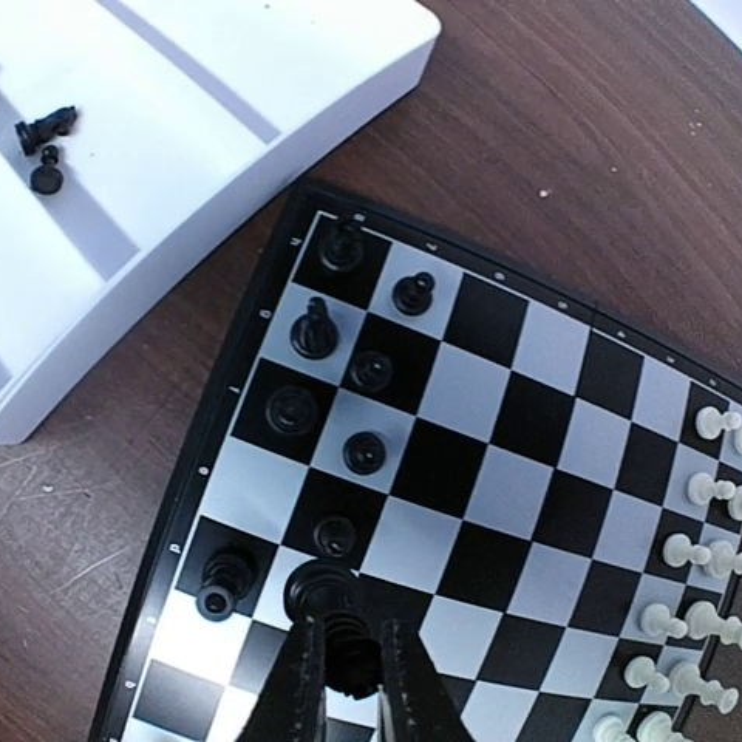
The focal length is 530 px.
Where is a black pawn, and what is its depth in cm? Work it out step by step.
Location: (313, 333)
Edge pixels: (290, 340), (331, 321)
Apparent size = √((331 - 290)² + (340 - 321)²) = 45 px
Physical size ≈ 1.7 cm
Distance from the camera = focal length · physical size / apparent size = 530 · 1.7 / 45 = 20.0 cm
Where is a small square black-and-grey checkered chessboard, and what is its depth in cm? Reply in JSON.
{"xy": [518, 510], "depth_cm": 19.7}
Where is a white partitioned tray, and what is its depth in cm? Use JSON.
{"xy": [0, 286], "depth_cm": 19.9}
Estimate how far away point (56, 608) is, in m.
0.186
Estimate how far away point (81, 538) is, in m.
0.192
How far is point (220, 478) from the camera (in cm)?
18.7
